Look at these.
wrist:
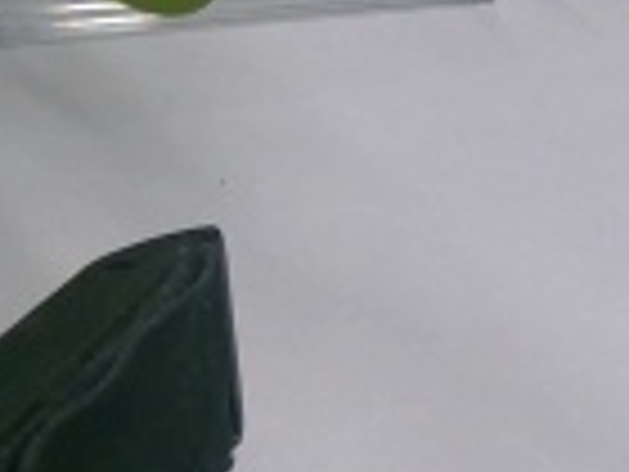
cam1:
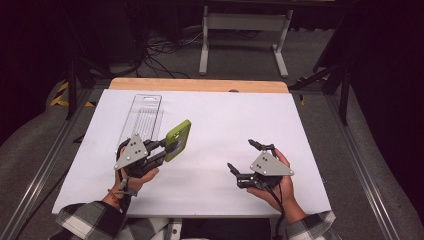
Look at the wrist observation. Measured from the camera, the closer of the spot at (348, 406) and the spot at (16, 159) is the spot at (348, 406).
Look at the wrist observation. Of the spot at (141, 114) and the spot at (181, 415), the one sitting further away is the spot at (141, 114).
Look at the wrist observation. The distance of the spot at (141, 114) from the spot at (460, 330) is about 5.1 inches.
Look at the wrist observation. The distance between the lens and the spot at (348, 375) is 10.4 inches.
